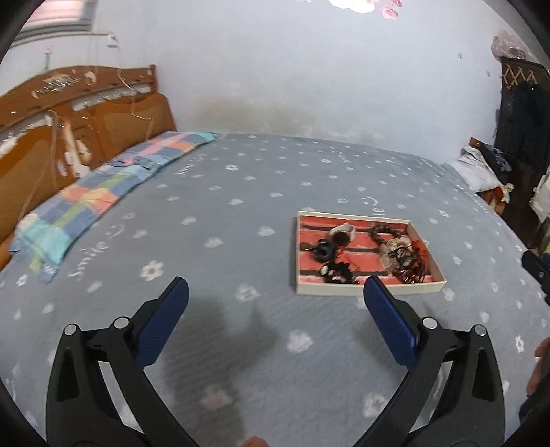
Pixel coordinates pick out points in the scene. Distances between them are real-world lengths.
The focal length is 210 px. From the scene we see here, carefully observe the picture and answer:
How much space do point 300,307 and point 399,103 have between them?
1575 mm

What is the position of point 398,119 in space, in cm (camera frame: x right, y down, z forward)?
(91.6, -74.2, 125.8)

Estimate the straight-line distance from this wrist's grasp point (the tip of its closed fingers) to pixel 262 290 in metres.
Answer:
0.260

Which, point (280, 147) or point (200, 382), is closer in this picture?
point (200, 382)

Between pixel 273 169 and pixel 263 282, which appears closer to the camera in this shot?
pixel 263 282

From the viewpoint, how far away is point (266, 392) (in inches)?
8.30

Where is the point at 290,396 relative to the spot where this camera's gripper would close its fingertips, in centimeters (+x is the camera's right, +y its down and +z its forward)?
(2.1, 19.7, 7.6)

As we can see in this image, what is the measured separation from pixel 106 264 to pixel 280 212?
48.0 centimetres

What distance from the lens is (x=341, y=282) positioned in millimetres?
386

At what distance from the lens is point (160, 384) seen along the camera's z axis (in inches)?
7.66

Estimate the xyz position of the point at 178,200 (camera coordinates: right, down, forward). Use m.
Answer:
(-0.307, -0.060, 0.628)

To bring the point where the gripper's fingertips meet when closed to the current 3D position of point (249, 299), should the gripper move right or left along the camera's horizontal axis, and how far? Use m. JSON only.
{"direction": "left", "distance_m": 0.044}

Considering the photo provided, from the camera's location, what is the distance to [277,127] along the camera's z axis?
1.418 meters

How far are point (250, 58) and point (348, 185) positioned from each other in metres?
1.132

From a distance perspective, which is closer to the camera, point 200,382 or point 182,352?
point 200,382

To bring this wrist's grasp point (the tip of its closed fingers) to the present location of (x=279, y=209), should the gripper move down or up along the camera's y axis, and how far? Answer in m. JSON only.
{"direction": "up", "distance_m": 0.062}

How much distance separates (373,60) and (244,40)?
0.899 m

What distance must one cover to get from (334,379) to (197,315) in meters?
0.237

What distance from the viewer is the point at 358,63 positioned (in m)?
1.087

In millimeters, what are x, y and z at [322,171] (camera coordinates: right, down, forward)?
(205, -206, 888)

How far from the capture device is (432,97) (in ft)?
3.585

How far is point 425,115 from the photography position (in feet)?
3.902

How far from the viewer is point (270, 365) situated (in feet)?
0.816

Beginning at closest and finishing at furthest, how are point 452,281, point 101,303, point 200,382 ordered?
point 200,382, point 101,303, point 452,281

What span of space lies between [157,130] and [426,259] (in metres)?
1.578

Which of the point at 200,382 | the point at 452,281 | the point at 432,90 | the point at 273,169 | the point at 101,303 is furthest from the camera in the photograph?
the point at 432,90

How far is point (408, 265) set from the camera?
0.390 m
